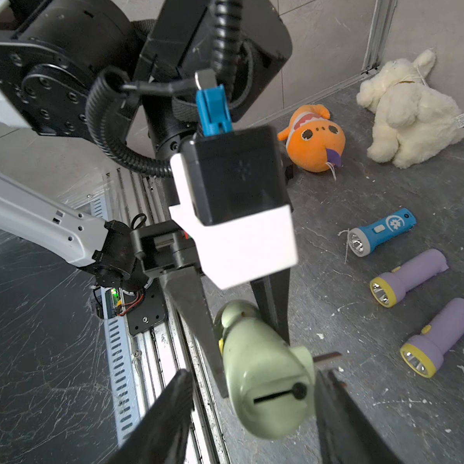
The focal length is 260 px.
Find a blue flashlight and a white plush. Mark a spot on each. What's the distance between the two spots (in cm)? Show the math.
Blue flashlight: at (367, 236), depth ≈ 44.2 cm
White plush: at (416, 128), depth ≈ 49.4 cm
Gap in the image plane ≈ 22.3 cm
Depth gap = 49.4 - 44.2 = 5.2 cm
Distance = √(gap in the image plane² + depth gap²) = √(22.3² + 5.2²) = 22.9 cm
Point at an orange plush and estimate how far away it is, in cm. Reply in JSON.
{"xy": [313, 136], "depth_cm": 50.5}
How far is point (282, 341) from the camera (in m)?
0.134
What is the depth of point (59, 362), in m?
0.466
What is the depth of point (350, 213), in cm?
51.7
